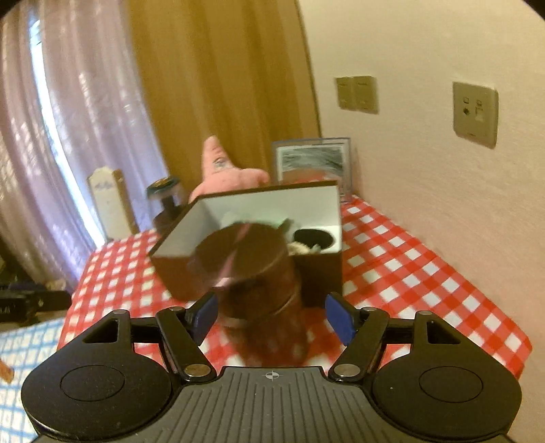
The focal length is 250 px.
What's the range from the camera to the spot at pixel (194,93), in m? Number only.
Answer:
0.62
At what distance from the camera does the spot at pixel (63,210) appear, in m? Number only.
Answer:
1.32
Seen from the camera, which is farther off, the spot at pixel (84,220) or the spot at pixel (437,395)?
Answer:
spot at pixel (84,220)
